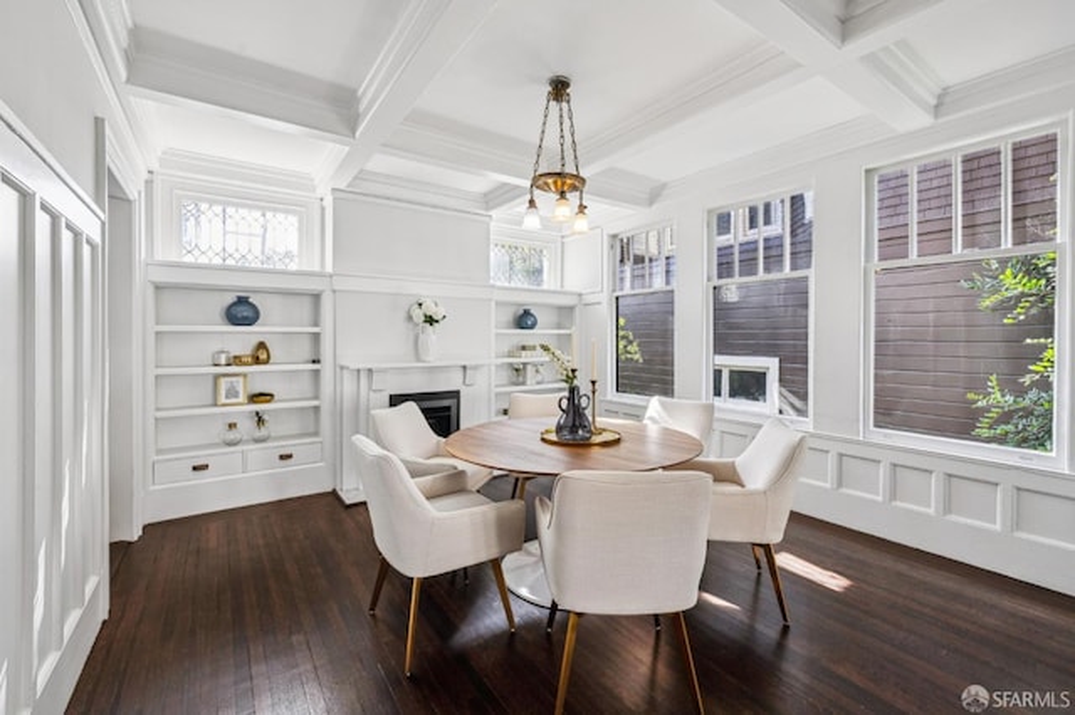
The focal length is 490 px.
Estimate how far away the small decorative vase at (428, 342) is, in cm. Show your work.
Edge pixels: (426, 323), (426, 362)
Physical size: about 34.8 cm
Size in the image = 362 - 323 = 39 px
Depth = focal length * physical size / size in the image = 490 * 34.8 / 39 = 437.2 cm
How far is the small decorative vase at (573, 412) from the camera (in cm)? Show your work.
Edge pixels: (574, 383), (574, 442)
Physical size: about 32.5 cm
Size in the image = 442 - 383 = 59 px
Depth = focal length * physical size / size in the image = 490 * 32.5 / 59 = 269.9 cm
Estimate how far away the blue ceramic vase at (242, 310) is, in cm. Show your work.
Edge pixels: (223, 313), (260, 313)
Physical size: about 29.0 cm
Size in the image = 260 - 223 = 37 px
Depth = focal length * physical size / size in the image = 490 * 29.0 / 37 = 384.1 cm
